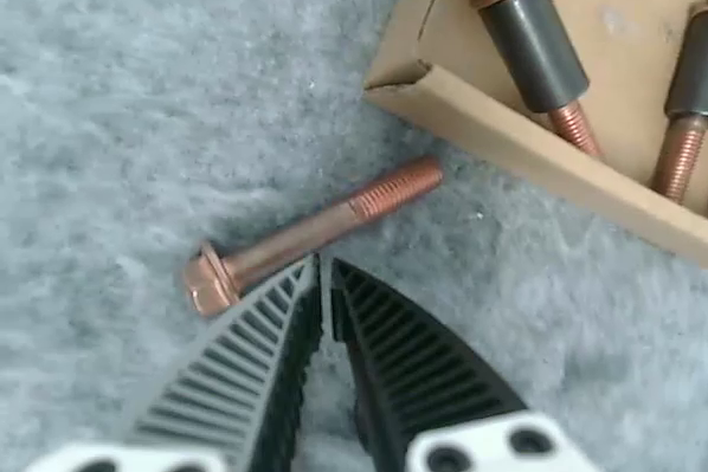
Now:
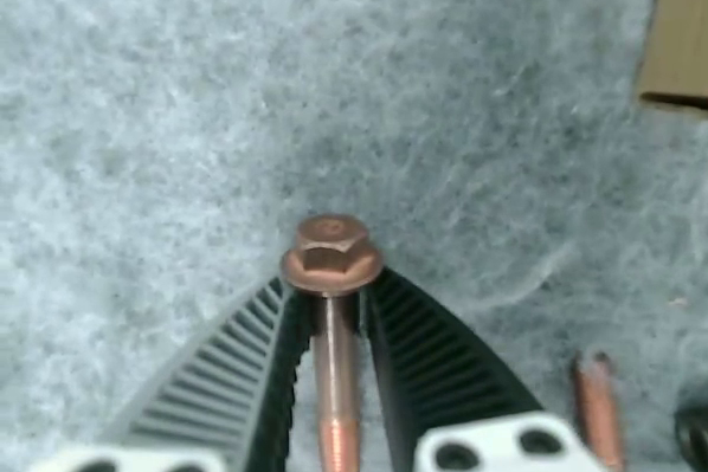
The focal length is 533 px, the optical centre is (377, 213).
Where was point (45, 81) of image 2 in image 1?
out of view
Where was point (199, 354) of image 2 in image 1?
on the gripper
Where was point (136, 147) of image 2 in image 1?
out of view
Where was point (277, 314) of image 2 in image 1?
on the gripper
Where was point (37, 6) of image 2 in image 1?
out of view
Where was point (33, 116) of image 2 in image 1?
out of view
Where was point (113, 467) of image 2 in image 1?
on the gripper
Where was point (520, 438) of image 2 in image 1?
on the gripper
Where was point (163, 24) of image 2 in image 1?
out of view
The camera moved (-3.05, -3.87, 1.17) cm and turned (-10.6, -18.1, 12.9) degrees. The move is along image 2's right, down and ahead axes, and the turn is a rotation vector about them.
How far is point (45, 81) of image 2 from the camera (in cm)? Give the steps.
Same point in image 1: out of view, so can't triangulate
Depth by eye ≈ 12.6 cm
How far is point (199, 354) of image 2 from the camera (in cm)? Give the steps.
Same point in image 1: it moves with the camera, so can't triangulate
Depth by eye ≈ 9.5 cm
